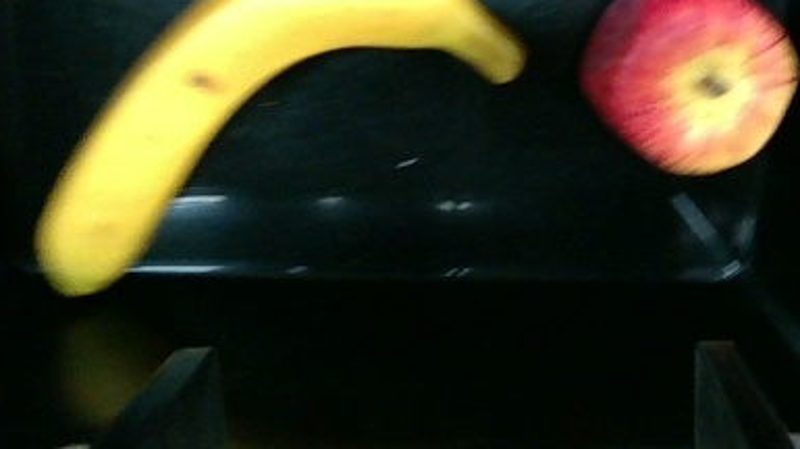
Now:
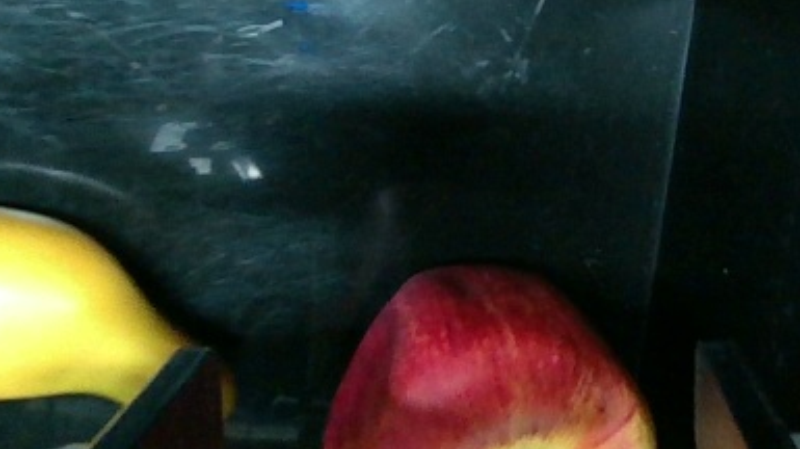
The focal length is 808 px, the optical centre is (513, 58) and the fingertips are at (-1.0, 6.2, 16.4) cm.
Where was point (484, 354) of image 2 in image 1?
[693, 0]
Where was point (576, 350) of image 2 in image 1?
[746, 2]
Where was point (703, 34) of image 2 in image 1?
out of view
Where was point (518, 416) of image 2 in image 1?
[713, 36]
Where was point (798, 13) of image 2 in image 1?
out of view
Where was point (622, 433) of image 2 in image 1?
[775, 48]
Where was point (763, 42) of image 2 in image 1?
out of view
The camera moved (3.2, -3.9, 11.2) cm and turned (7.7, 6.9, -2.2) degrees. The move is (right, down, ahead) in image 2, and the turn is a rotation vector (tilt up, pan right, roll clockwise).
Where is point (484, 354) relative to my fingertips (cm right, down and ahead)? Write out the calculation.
Same point in image 1: (693, 0)
Lens distortion: small
Without the rotation = (693, 0) rotated by (-7.7, -6.9, 2.2) degrees = (593, 114)
Disparity in y = 114 - 354 = -240 px
Pixels from centre = 114 - 58 = 56 px
Depth = (focal length × move down - pixels from centre × move ahead) / disparity = (808 × (-3.9) - 56 × 11.2) / (-240) = (-3151.2 - 627.2) / (-240) = -3778.4 / (-240) = 15.7 cm
Right of the camera = (x - centre x) × depth / focal length = (484 - 513) × 15.7 / 808 = -0.6 cm
Down from the camera = (y - centre y) × depth / focal length = (354 - 58) × 15.7 / 808 = 5.8 cm
Offset = (right, down, depth) - fingertips = (-0.6, 5.8, 15.7) - (-1.0, 6.2, 16.4) = (0.4, -0.4, -0.7) cm
Between the fingers? yes
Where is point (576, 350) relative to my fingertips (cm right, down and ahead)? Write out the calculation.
Same point in image 1: (746, 2)
Lens distortion: small
Without the rotation = (746, 2) rotated by (-7.7, -6.9, 2.2) degrees = (643, 118)
Disparity in y = 118 - 350 = -232 px
Pixels from centre = 118 - 58 = 60 px
Depth = (focal length × move down - pixels from centre × move ahead) / disparity = (808 × (-3.9) - 60 × 11.2) / (-232) = (-3151.2 - 672) / (-232) = -3823.2 / (-232) = 16.5 cm
Right of the camera = (x - centre x) × depth / focal length = (576 - 513) × 16.5 / 808 = 1.3 cm
Down from the camera = (y - centre y) × depth / focal length = (350 - 58) × 16.5 / 808 = 6.0 cm
Offset = (right, down, depth) - fingertips = (1.3, 6.0, 16.5) - (-1.0, 6.2, 16.4) = (2.3, -0.2, 0.1) cm
Between the fingers? maybe
